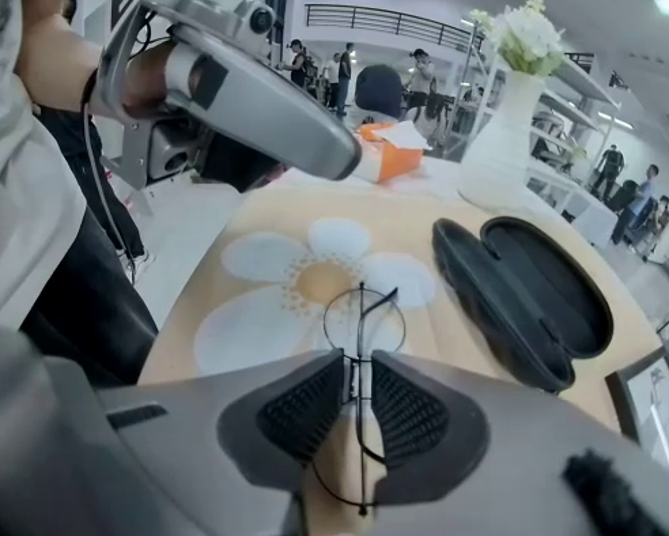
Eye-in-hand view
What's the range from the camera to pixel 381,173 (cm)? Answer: Measured from the camera, pixel 381,173 is 28.3 cm away.
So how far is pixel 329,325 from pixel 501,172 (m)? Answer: From pixel 329,325 to pixel 501,172 it is 0.294 m.
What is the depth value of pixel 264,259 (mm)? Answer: The camera sees pixel 264,259 at a depth of 174 mm.
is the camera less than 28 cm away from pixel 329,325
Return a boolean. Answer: true
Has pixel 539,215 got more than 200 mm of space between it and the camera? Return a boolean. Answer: true
